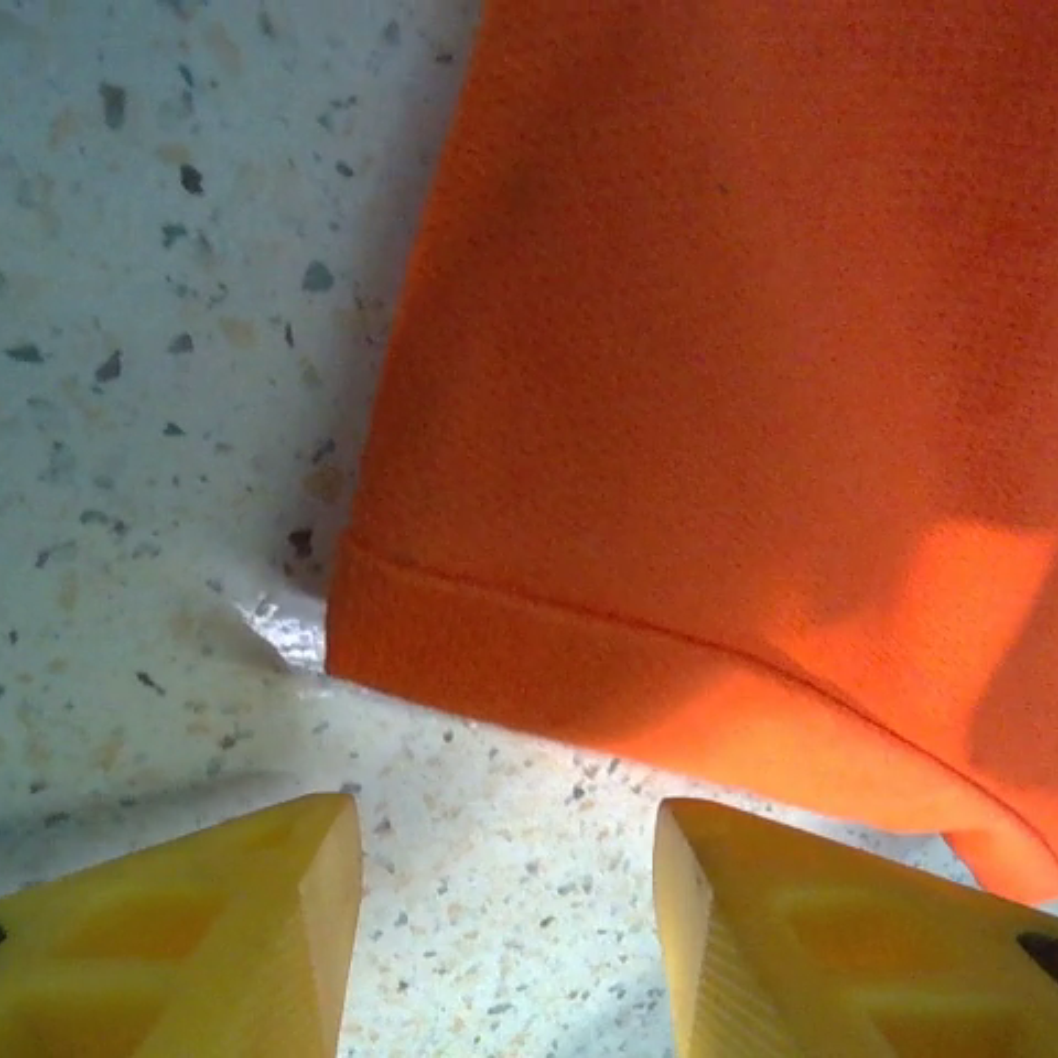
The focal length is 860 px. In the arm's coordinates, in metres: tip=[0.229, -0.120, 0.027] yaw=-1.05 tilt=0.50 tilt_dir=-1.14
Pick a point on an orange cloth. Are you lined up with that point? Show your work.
Orange cloth: at (781, 474)
Going straight down, the gripper lands at: (434, 736)
Gap right in the image ≈ 0.045 m
Gap up in the image ≈ 0.030 m
Image right, in the arm's axes = (cos(yaw), sin(yaw)) = (cos(-1.05), sin(-1.05)) = (0.498, -0.867)
Image up, in the arm's axes = (-sin(yaw), cos(yaw)) = (0.867, 0.498)
Move = gap right × image right + gap up × image up = 0.045 × (0.498, -0.867) + 0.030 × (0.867, 0.498) = (0.048, -0.024) m
Target = tip + move = (0.229, -0.120) + (0.048, -0.024) = (0.277, -0.144) m
Distance to move = √(0.048² + (-0.024)²) = 0.054 m
Lined up (within 0.02 m)? 0.054 ≥ 0.02, so no
